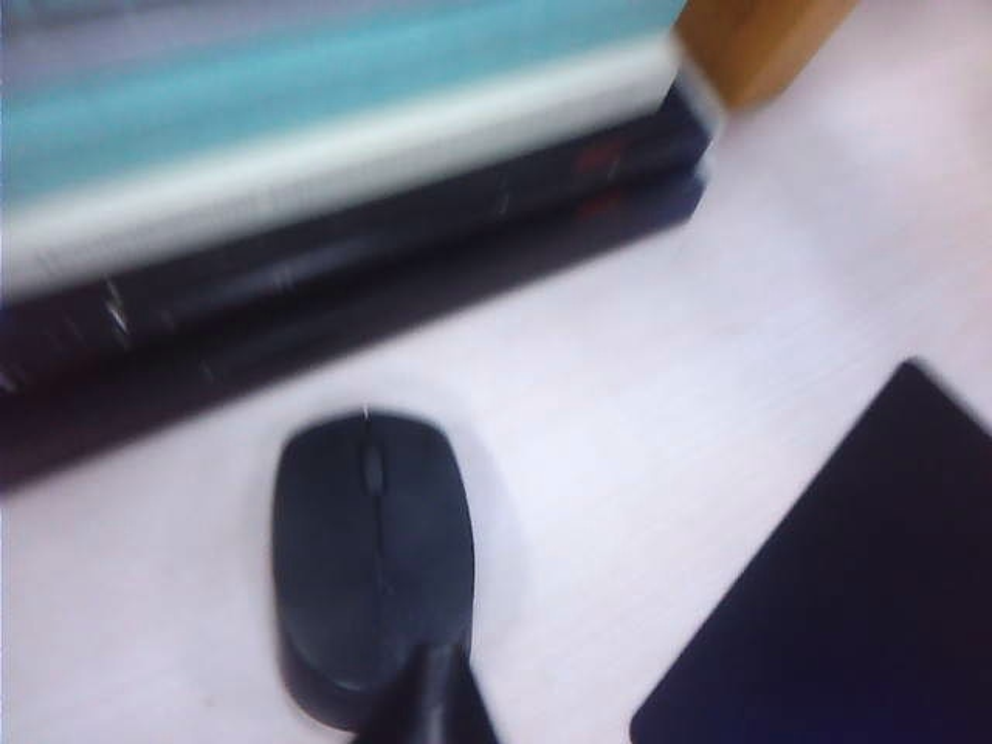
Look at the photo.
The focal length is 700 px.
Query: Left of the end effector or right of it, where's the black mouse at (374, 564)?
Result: left
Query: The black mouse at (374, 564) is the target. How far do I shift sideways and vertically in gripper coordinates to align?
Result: left 0.030 m, down 0.067 m
